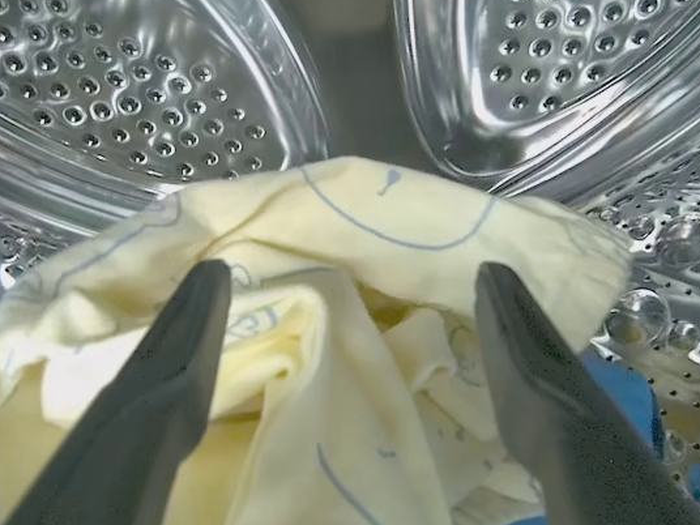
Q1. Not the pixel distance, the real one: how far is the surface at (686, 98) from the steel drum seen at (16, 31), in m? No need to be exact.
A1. roughly 0.33 m

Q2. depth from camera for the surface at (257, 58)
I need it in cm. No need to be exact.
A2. roughly 31 cm

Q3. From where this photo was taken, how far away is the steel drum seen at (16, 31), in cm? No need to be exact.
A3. roughly 30 cm

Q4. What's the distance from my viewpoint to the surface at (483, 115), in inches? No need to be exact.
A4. roughly 14 in

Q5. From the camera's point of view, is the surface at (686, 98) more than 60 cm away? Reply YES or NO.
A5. NO

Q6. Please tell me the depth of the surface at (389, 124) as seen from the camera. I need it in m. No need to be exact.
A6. roughly 0.34 m

